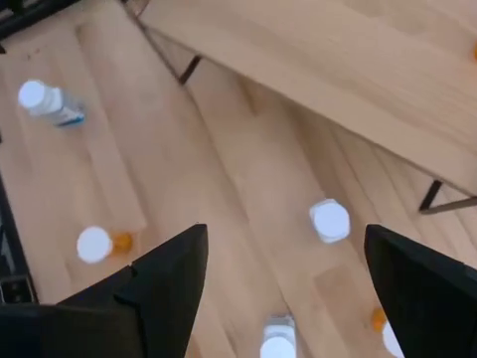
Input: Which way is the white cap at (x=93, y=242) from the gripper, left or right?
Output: left
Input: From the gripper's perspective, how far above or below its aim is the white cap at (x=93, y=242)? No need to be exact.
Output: down: 159 millimetres
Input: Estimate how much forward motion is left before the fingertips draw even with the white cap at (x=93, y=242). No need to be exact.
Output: 255 millimetres
